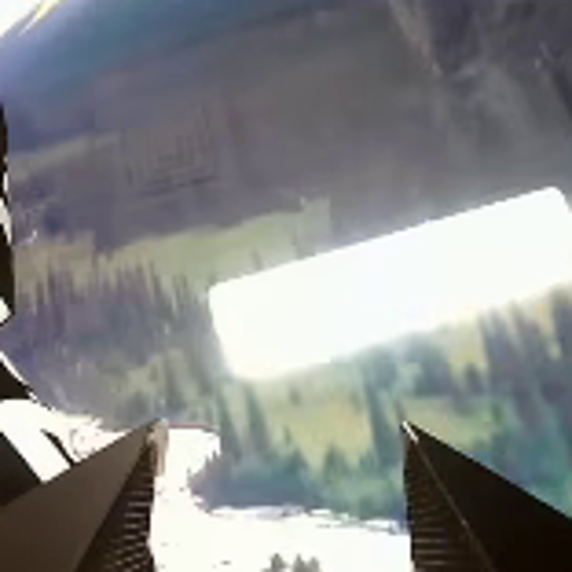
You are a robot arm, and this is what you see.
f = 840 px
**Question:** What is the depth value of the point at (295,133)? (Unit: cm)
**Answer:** ~56.9 centimeters

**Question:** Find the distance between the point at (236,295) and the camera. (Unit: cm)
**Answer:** ~52.5 centimeters

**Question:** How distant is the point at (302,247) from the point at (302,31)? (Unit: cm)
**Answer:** ~17.2 centimeters

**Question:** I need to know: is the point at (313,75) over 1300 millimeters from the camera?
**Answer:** no

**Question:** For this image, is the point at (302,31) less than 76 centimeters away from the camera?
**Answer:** yes

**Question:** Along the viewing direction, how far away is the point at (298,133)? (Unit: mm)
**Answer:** ~569 millimeters

